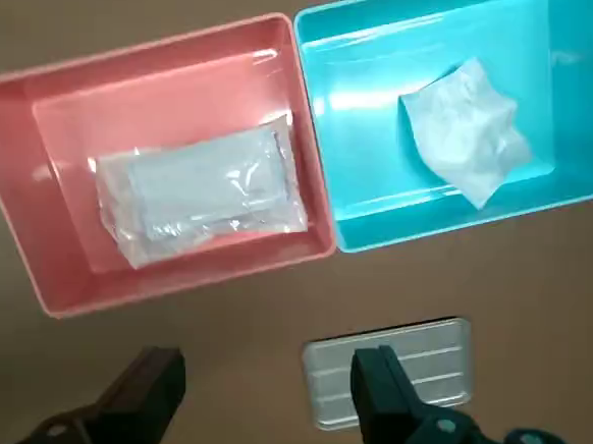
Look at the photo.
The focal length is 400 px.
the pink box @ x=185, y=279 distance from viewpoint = 0.433 m
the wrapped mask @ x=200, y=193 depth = 0.463 m
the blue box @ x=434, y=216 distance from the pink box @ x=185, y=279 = 0.296 m
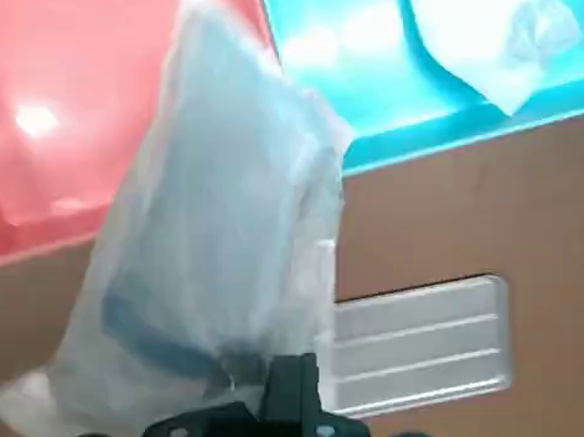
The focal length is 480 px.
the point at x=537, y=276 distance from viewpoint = 0.505 m
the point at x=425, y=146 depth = 0.379 m
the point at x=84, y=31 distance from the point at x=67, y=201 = 0.164 m
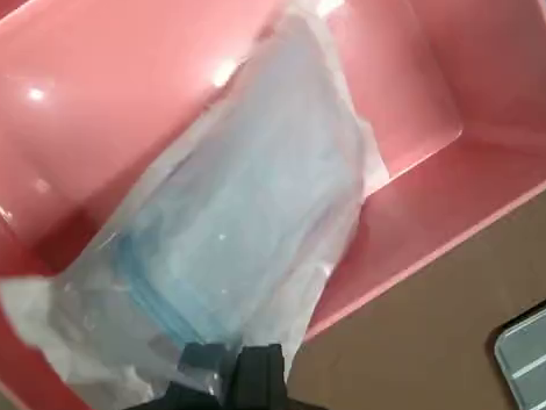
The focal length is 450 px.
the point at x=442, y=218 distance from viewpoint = 0.255 m
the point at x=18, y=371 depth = 0.231 m
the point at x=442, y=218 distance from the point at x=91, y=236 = 0.228 m
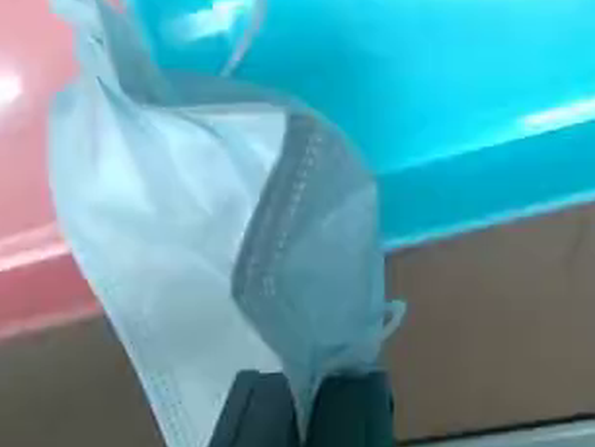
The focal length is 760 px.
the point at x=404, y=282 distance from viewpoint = 0.435 m
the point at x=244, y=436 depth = 0.122 m
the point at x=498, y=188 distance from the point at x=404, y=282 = 0.108 m
